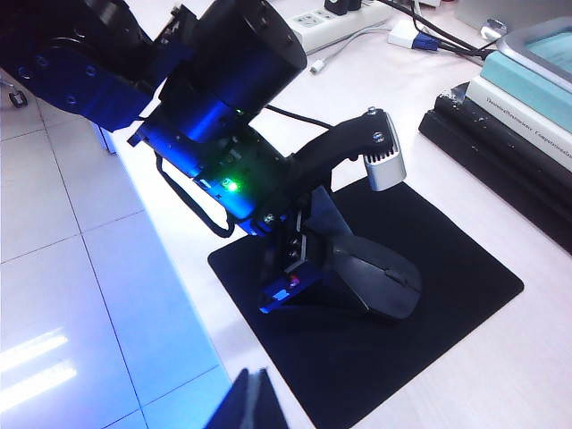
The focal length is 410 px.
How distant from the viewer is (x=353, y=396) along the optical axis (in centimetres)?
29.1

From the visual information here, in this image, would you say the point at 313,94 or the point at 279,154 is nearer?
the point at 279,154

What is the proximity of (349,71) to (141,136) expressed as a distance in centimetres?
39.5

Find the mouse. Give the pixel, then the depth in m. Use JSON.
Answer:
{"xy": [381, 282], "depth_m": 0.324}

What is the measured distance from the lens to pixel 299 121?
19.65 inches

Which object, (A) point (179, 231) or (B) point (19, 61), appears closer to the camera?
(B) point (19, 61)

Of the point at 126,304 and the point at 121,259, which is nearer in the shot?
the point at 126,304

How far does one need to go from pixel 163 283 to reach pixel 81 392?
340 millimetres

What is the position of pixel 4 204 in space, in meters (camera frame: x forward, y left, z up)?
(1.403, 0.985, 0.031)

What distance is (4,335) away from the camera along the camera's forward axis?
3.632ft

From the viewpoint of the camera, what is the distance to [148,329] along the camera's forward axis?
113.0 centimetres

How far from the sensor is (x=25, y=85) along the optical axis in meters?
0.212

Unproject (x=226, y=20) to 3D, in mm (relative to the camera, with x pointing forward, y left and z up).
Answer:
(211, 33, 100)

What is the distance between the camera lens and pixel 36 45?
0.202 m

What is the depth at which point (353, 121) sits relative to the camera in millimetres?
289

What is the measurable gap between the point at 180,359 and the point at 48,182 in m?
0.865

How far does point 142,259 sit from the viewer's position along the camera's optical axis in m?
1.275

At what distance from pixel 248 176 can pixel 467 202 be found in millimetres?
256
